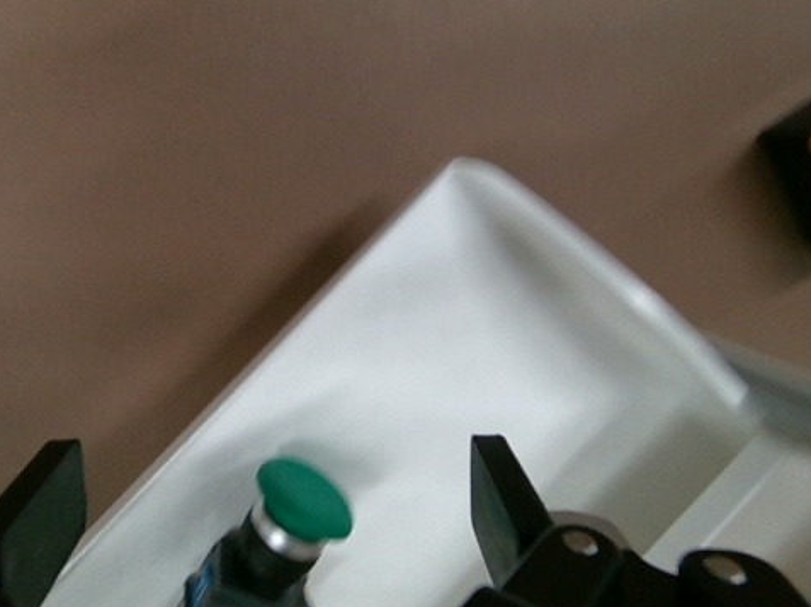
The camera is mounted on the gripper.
Question: Point to a button, then give the depth in m.
Answer: (294, 522), 0.22m

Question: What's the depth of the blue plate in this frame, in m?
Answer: No blue plate in this image.

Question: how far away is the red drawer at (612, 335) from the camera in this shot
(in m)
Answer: Not in frame.

Question: Locate an open white drawer with one point.
Answer: (519, 308)

